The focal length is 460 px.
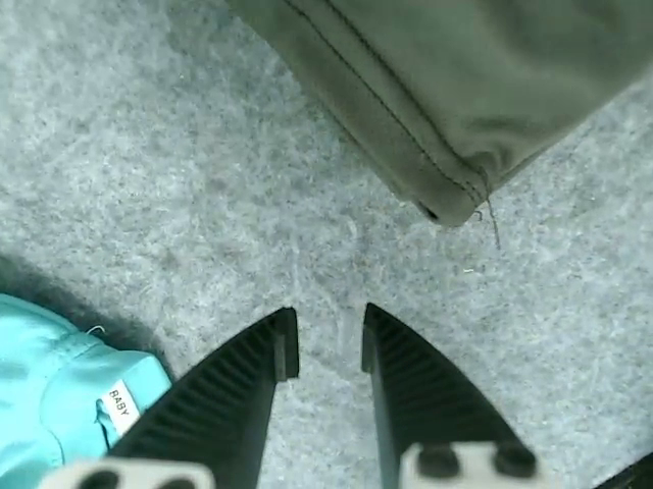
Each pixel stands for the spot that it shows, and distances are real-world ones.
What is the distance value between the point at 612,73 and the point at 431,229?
7.3 cm

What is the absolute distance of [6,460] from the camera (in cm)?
17.5

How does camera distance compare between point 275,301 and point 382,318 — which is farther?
point 275,301

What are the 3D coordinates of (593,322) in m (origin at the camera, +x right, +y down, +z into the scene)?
(0.111, 0.032, 0.191)

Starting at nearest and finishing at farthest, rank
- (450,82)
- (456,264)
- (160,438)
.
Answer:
(160,438), (450,82), (456,264)

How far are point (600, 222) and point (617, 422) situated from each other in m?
0.11

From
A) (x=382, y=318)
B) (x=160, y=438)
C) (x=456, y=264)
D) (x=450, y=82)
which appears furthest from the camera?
(x=456, y=264)

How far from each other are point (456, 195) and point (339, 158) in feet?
0.14

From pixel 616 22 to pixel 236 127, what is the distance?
11.9 cm

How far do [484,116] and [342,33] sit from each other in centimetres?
5.2

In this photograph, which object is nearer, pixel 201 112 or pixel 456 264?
pixel 201 112

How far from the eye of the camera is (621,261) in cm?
17.8

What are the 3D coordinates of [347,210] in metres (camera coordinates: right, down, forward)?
(0.008, -0.013, 0.164)

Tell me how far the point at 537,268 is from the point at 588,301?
1.13 inches

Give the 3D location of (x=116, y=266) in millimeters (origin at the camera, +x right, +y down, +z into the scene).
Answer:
(-77, 8, 171)

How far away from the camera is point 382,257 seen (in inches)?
6.80

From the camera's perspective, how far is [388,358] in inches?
4.03

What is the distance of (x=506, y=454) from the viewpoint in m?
0.07

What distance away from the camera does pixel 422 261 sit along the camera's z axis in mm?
174

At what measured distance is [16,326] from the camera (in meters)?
0.16

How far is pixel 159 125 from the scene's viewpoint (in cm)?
14.8

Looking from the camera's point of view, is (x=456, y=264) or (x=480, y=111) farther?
(x=456, y=264)

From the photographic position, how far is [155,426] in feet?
0.28
